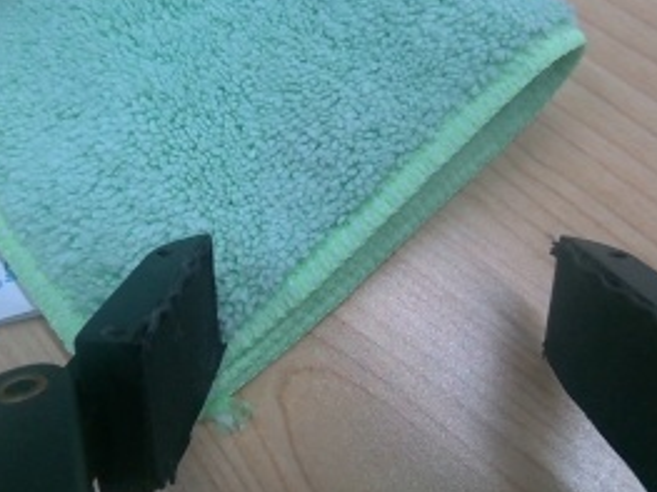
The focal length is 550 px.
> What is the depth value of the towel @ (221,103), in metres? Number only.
0.105
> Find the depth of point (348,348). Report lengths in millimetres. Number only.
111
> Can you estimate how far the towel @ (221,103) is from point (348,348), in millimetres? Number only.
55
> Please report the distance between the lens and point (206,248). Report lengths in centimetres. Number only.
8.5
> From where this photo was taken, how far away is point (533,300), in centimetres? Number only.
11.4
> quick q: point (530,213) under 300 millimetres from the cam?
yes
